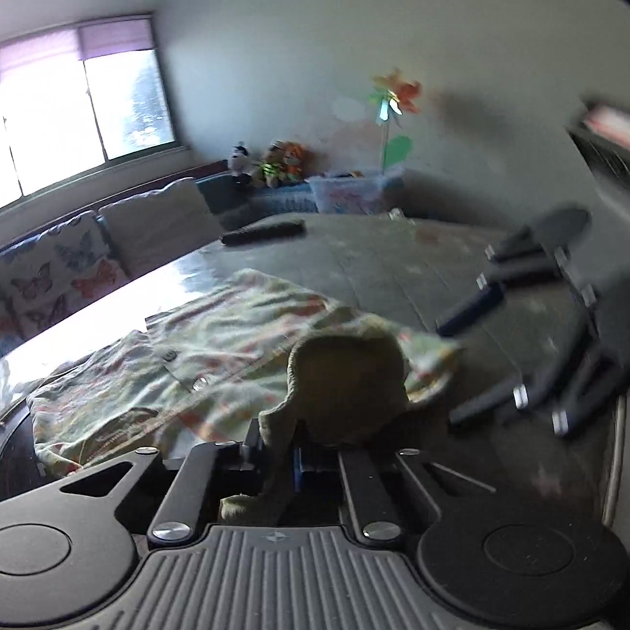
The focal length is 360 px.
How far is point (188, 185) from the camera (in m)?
1.851
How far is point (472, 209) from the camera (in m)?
1.394
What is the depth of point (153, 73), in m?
2.252
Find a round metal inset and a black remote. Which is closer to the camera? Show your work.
Round metal inset: at (171, 530), depth ~ 6.0 cm
Black remote: at (287, 228), depth ~ 63.7 cm
Comparison: 6.0 < 63.7
Closer to the camera: round metal inset
